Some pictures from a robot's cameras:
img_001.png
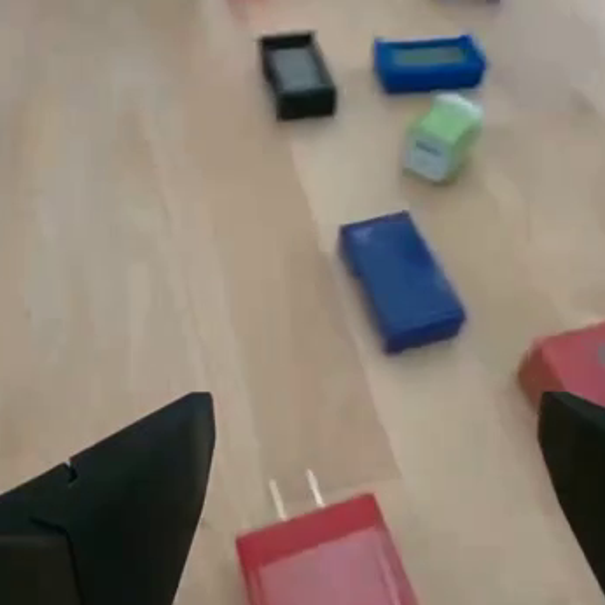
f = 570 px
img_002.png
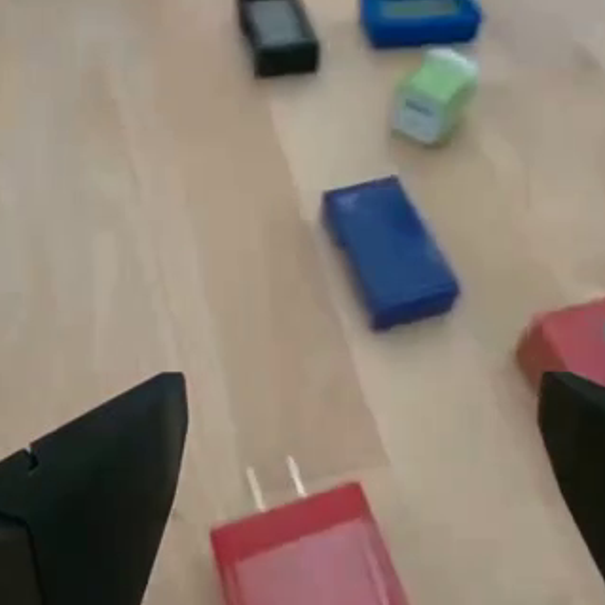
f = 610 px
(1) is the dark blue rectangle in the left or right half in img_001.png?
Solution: right
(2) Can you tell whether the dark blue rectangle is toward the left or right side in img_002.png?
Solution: right
